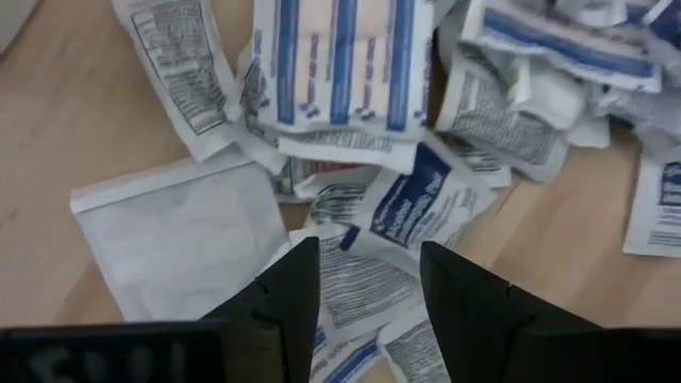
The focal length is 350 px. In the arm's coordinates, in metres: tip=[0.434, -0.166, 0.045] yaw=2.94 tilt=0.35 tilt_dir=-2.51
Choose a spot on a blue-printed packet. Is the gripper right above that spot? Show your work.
Blue-printed packet: at (410, 207)
Where the gripper would land: (359, 242)
Offset right in the picture ~ 0.019 m
Offset up in the picture ~ 0.013 m
Picture right, in the arm's axes = (cos(yaw), sin(yaw)) = (cos(2.94), sin(2.94)) = (-0.980, 0.200)
Picture up, in the arm's axes = (-sin(yaw), cos(yaw)) = (-0.200, -0.980)
Move = offset right * picture right + offset up * picture up = 0.019 * (-0.980, 0.200) + 0.013 * (-0.200, -0.980) = (-0.021, -0.009) m
Goal = tip + move = (0.434, -0.166) + (-0.021, -0.009) = (0.413, -0.175) m
Length of the move = sqrt((-0.021)**2 + (-0.009)**2) = 0.023 m
Lined up (within 0.02 m)? 0.023 >= 0.02, so no
